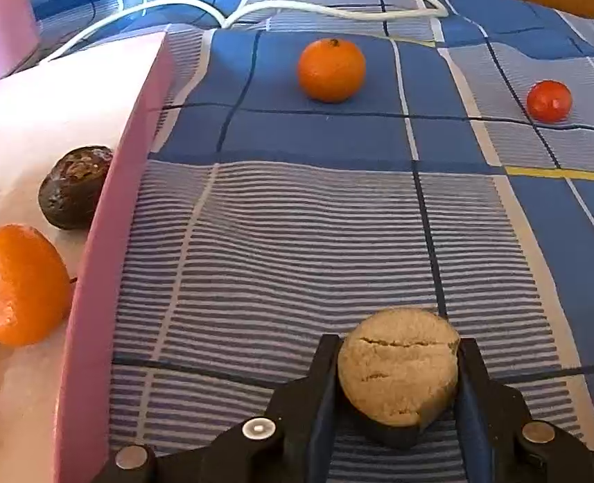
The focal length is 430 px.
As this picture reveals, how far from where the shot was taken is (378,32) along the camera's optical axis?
0.960ft

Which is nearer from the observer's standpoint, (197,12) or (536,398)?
(536,398)

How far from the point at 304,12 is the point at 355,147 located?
166mm

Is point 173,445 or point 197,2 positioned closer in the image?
point 173,445

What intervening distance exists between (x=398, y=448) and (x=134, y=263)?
0.114m

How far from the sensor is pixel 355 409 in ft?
0.318

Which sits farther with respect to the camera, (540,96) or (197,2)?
(197,2)

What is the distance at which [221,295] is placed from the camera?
14.5 cm

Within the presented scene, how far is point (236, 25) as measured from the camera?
0.286 m

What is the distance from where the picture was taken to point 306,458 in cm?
7.4

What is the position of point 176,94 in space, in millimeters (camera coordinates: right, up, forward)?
(-78, 89, 247)

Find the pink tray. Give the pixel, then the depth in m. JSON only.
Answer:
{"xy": [123, 199], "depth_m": 0.157}

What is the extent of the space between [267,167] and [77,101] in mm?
160

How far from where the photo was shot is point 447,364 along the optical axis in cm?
9.7

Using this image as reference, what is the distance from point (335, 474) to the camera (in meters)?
0.100

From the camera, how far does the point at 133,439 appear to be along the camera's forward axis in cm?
11.0

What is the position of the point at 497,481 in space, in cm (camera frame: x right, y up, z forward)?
(3.3, -4.4, 6.2)

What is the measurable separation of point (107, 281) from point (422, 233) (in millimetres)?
116
